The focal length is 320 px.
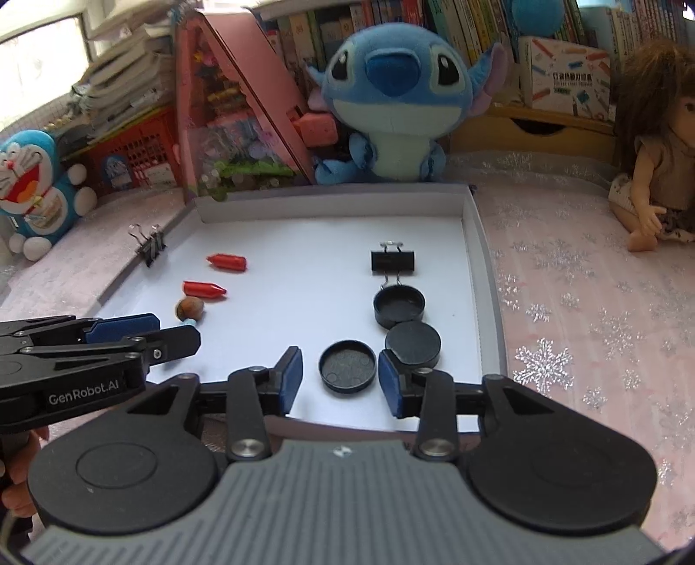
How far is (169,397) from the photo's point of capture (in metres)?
0.076

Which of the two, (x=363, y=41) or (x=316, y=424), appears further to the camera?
(x=363, y=41)

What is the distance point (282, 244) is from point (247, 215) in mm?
74

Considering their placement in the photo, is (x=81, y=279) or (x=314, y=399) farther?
(x=81, y=279)

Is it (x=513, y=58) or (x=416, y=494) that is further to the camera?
(x=513, y=58)

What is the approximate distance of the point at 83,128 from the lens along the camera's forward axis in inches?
15.77

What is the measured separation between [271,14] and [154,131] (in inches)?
9.92

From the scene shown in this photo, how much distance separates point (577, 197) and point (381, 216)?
23.7 centimetres

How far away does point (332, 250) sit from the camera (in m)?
0.279

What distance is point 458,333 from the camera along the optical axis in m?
0.195

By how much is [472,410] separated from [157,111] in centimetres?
50.7

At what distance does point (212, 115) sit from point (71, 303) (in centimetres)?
27.5

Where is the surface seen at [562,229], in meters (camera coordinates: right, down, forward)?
(0.214, -0.046, 0.260)

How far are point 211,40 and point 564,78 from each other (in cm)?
40.0

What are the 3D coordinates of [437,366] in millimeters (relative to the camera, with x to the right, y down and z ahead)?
(55, 52, 179)

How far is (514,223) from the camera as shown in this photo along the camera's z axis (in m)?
0.276

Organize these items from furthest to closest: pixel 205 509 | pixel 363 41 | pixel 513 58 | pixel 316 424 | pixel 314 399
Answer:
1. pixel 513 58
2. pixel 363 41
3. pixel 314 399
4. pixel 316 424
5. pixel 205 509

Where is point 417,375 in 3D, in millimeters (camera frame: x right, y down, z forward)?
(24, 32, 100)

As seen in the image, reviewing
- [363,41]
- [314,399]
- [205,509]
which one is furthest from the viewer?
[363,41]

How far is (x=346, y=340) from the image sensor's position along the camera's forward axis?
19.4 cm

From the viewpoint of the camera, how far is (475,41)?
1.045 ft

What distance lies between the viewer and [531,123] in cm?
31.6

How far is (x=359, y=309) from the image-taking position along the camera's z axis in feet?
0.732
